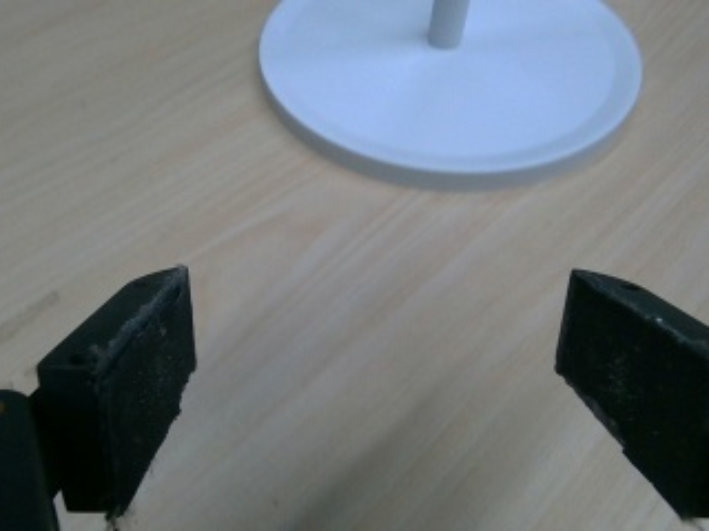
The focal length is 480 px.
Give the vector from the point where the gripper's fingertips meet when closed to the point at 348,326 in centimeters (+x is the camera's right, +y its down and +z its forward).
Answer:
(-0.7, 1.6, 7.5)

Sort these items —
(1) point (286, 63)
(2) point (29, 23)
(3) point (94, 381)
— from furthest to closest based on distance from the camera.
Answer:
(2) point (29, 23) → (1) point (286, 63) → (3) point (94, 381)

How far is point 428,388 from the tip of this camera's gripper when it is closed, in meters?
0.075

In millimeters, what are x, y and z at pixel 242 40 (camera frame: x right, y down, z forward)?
(-69, -138, 292)

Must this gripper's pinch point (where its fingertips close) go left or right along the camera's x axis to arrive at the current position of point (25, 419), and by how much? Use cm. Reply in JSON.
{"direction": "left", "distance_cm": 4.6}

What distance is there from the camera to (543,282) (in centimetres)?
19.9

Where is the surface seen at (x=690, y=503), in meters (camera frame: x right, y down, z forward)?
(0.048, 0.034, 0.071)

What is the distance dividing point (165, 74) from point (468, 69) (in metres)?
0.173

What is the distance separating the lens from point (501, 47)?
0.270m

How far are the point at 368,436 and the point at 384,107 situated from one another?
0.522 feet

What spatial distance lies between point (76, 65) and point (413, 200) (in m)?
0.224

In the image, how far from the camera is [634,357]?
0.079 metres

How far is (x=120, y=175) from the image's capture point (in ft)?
0.758

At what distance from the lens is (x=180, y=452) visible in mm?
163

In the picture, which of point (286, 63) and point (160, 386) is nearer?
point (160, 386)

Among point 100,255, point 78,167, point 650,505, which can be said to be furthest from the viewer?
point 78,167

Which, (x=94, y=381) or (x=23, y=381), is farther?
(x=23, y=381)

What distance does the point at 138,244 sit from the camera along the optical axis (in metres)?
0.209

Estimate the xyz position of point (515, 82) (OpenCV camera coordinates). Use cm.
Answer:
(8.4, -9.5, 25.4)

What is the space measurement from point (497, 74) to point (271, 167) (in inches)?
5.13

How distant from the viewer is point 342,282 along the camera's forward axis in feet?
0.653

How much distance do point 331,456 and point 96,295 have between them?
117 mm

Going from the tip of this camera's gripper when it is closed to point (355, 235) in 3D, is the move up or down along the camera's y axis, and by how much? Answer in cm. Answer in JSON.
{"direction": "up", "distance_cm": 2.1}

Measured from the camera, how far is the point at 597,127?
0.767ft

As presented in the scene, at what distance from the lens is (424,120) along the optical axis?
238 millimetres

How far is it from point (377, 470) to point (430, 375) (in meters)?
0.039

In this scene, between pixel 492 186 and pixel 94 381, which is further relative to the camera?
pixel 492 186
